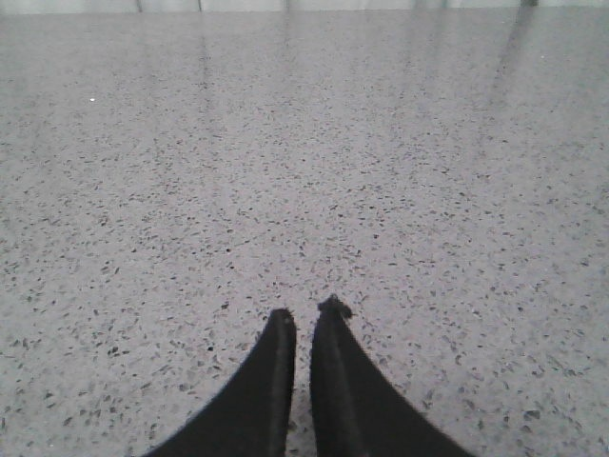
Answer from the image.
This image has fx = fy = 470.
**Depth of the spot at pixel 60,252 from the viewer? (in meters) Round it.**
Around 0.20 m

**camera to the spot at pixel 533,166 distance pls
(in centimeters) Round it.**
Around 27 cm

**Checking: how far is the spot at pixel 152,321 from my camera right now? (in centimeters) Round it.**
Around 17 cm

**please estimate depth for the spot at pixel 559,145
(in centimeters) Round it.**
Around 29 cm

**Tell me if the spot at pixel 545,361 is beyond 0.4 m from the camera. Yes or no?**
No

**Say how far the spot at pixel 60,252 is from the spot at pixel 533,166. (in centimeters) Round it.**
Around 24 cm

